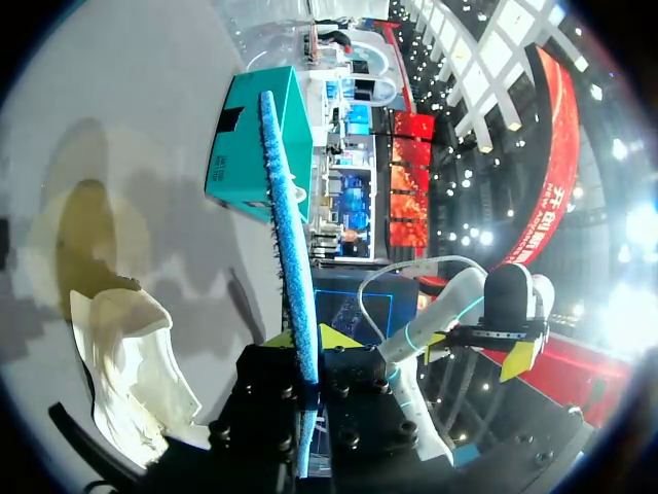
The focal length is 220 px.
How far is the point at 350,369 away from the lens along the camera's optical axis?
6.5cm

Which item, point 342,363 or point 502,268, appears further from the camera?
point 502,268

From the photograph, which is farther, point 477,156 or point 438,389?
point 438,389

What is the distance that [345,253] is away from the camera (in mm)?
7331

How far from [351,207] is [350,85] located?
3.955 meters

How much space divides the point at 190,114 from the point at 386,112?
8.329 m

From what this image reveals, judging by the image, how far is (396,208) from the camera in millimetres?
6994

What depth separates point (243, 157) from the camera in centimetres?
34.3

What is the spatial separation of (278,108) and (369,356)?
0.412 m

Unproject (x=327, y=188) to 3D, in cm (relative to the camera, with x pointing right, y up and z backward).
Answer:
(17.9, 195.2, -722.7)

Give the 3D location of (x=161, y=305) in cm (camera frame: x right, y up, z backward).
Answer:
(-23.3, -8.6, -24.6)

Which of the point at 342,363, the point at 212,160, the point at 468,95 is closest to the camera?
the point at 342,363

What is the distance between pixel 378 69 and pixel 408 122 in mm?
2826

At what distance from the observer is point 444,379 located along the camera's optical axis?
4991 millimetres

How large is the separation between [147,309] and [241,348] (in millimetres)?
452

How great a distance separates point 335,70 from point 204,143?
19.418ft

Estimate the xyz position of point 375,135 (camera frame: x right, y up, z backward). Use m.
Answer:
(1.899, 3.931, -6.848)

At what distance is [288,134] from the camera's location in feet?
2.121

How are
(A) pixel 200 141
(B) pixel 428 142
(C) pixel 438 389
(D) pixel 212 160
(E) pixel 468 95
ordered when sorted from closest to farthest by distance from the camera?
1. (A) pixel 200 141
2. (D) pixel 212 160
3. (E) pixel 468 95
4. (C) pixel 438 389
5. (B) pixel 428 142

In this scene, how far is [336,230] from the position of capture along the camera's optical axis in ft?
23.853

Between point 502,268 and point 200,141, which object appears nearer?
point 502,268

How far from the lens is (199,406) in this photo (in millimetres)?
151

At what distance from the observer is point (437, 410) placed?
15.583 feet
